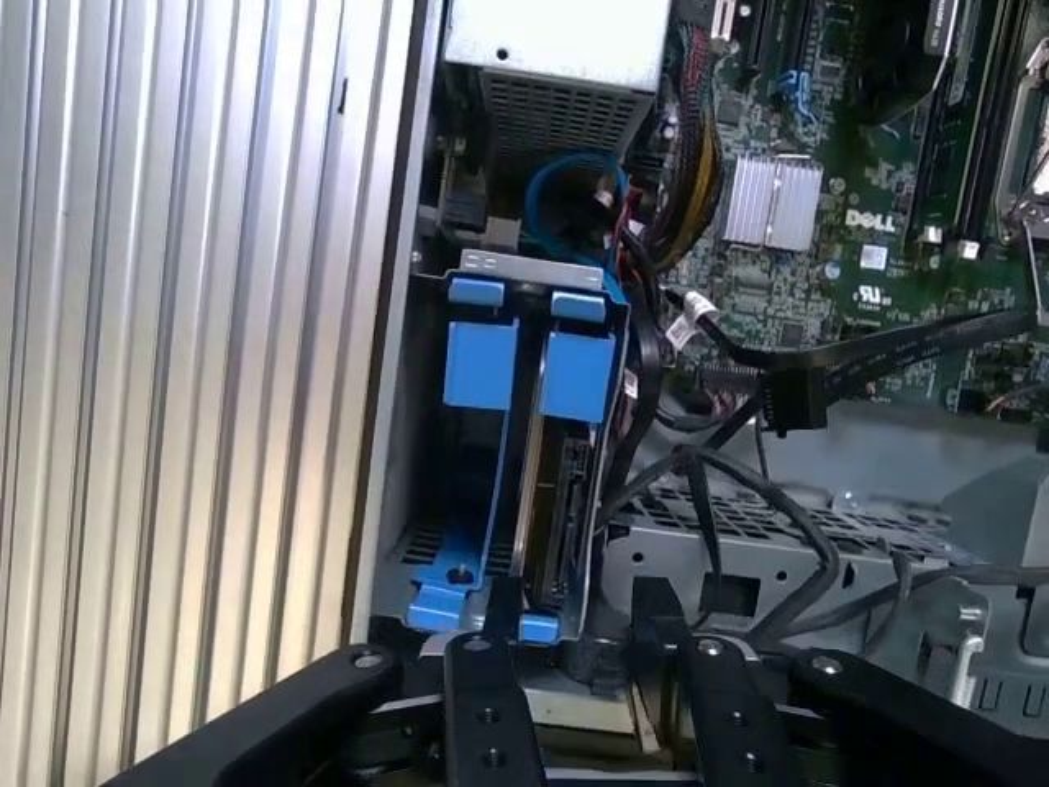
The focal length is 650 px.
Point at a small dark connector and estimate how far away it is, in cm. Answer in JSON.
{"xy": [795, 392], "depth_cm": 14.4}
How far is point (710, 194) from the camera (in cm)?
25.9
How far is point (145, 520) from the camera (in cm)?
35.9
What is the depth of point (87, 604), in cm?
36.3
